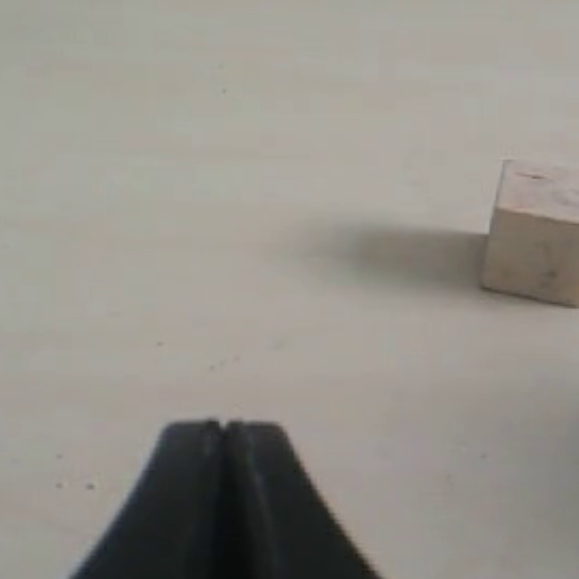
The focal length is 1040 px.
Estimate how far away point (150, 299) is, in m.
0.409
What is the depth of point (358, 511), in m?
0.328
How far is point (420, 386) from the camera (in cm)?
37.3
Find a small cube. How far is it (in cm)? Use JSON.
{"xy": [546, 233], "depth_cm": 39.5}
